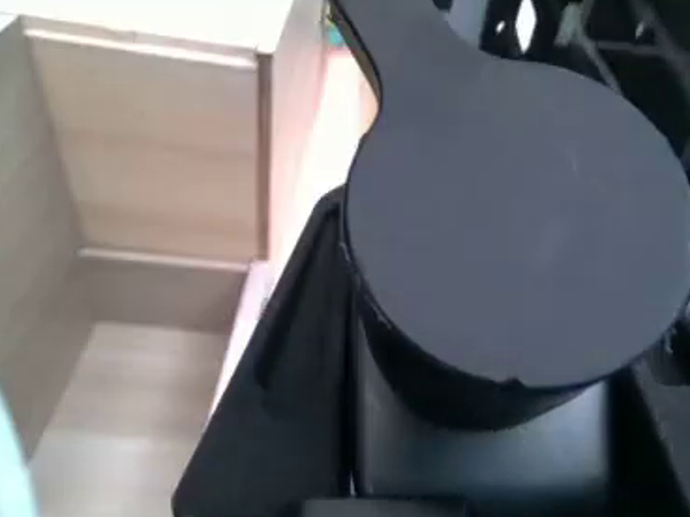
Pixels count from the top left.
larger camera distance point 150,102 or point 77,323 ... Point 77,323
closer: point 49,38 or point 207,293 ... Point 49,38
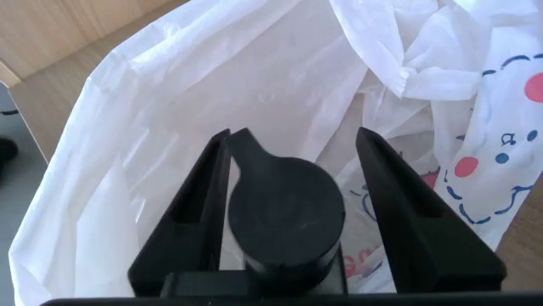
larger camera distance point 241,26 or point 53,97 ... Point 53,97
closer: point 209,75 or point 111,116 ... Point 111,116
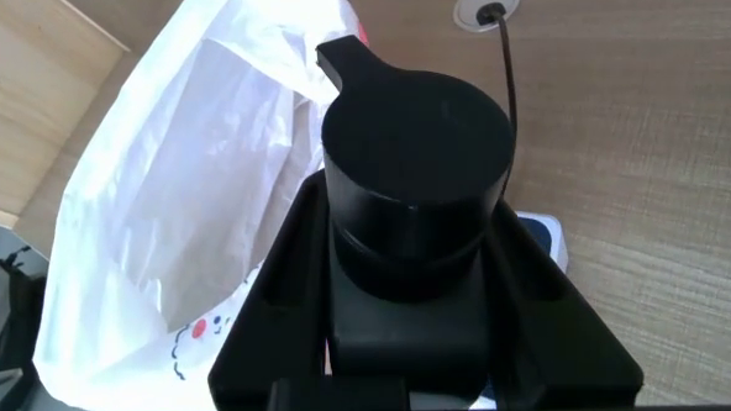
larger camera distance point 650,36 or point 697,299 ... Point 650,36
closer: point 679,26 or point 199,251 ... Point 679,26
